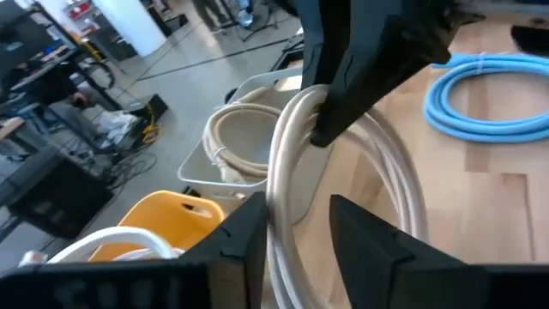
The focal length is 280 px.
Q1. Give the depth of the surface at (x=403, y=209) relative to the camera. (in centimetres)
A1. 14.9cm

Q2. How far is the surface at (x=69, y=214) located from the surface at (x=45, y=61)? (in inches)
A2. 64.9in

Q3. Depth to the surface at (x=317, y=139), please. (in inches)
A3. 5.9in

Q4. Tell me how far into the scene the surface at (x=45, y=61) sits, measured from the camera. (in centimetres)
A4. 279.1cm

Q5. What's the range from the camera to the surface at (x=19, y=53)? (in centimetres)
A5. 261.6cm

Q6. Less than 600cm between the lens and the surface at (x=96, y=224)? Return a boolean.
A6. true

